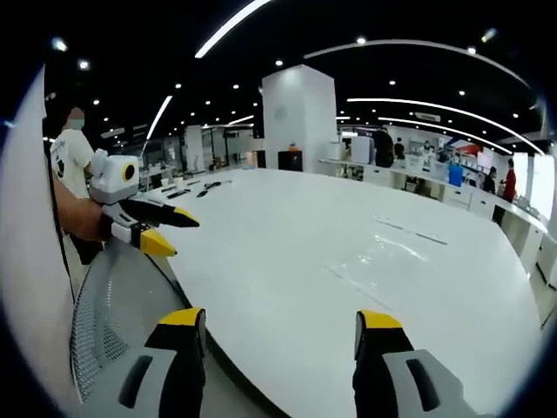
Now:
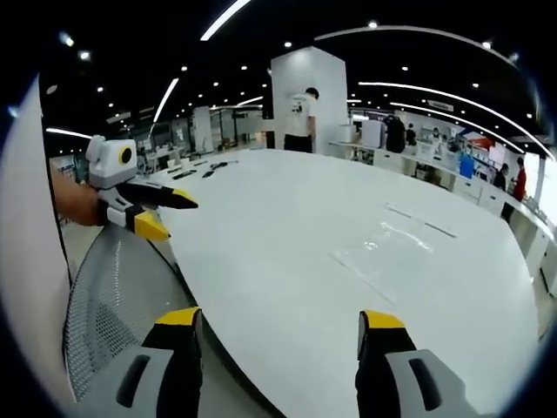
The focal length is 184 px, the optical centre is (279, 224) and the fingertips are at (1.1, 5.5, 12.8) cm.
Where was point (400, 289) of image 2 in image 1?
[395, 295]
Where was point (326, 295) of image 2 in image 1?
[324, 305]
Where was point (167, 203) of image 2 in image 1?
[169, 221]
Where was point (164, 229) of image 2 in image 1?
[170, 246]
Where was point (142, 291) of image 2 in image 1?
[145, 305]
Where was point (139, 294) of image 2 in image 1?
[143, 309]
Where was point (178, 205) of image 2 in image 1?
[180, 224]
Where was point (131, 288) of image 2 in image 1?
[135, 303]
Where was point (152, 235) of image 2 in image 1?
[158, 252]
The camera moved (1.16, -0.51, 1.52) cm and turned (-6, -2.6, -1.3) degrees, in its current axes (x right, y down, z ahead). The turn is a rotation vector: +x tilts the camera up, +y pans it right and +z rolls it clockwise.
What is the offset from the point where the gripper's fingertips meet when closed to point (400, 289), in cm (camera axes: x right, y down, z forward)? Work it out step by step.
Match in image 1: (395, 295)
Lens distortion: too large to triangulate
Estimated depth ≈ 25.1 cm
Right of the camera ≈ 20.8 cm
Down from the camera ≈ 11.1 cm
Offset = (right, down, depth) − fingertips = (20.8, 11.1, 25.1) − (1.1, 5.5, 12.8) = (19.7, 5.6, 12.3) cm
Between the fingers? no
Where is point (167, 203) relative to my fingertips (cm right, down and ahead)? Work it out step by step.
Match in image 1: (169, 221)
Lens distortion: too large to triangulate
Estimated depth ≈ 25.2 cm
Right of the camera ≈ -17.7 cm
Down from the camera ≈ -3.4 cm
Offset = (right, down, depth) − fingertips = (-17.7, -3.4, 25.2) − (1.1, 5.5, 12.8) = (-18.8, -8.9, 12.4) cm
Between the fingers? no
